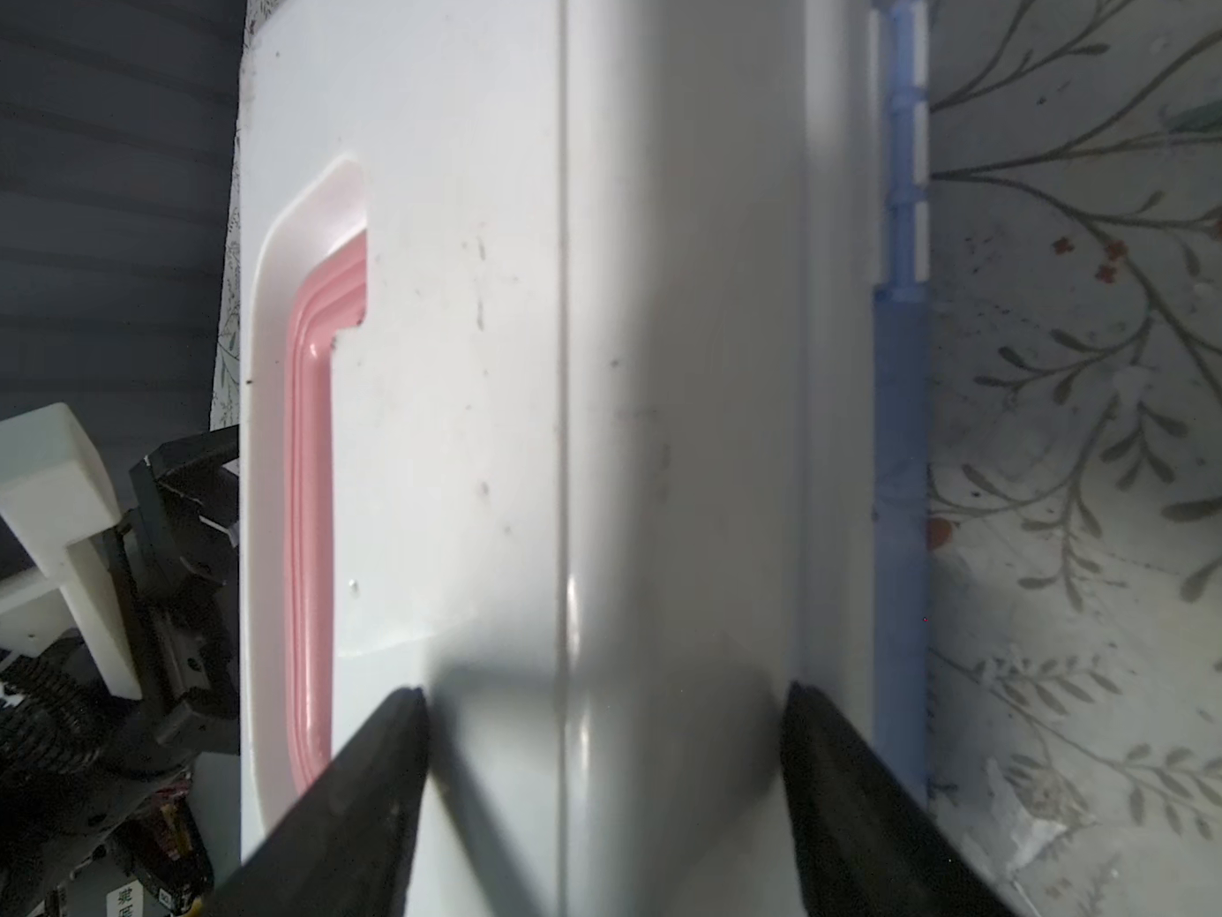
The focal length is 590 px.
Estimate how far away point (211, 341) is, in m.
0.644
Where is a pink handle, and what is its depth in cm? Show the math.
Position in the image: (330, 304)
Edges: (292, 764), (332, 254)
Size in pixels = √((332 − 292)² + (764 − 254)²) = 512 px
True size ≈ 11.5 cm
Depth = focal length × true size ÷ size in pixels = 590 × 11.5 ÷ 512 = 13.3 cm
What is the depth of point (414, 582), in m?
0.095
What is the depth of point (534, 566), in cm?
7.5
